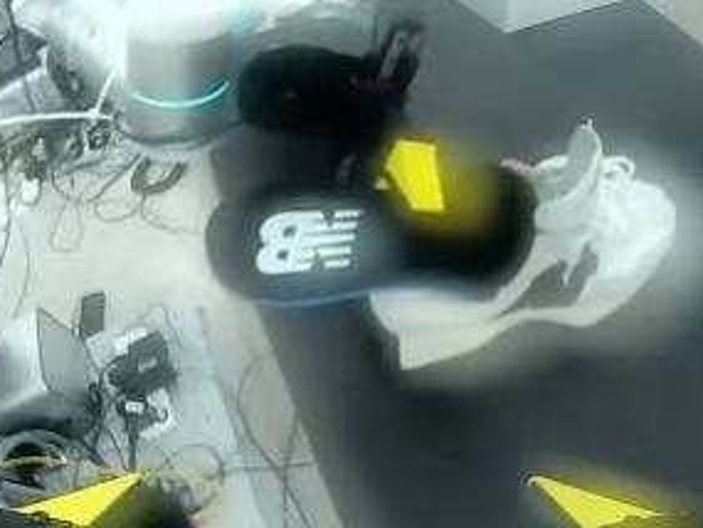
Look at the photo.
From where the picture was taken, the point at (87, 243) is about 1.5 m away.
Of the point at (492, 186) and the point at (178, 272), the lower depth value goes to the point at (492, 186).
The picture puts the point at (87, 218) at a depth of 1.6 m.
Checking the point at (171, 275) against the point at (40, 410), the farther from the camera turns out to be the point at (171, 275).
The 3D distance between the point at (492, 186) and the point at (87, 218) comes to 1.6 m.
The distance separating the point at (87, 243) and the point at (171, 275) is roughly 0.4 m.
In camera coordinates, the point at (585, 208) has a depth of 0.3 m.
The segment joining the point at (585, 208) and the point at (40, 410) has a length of 1.1 m.
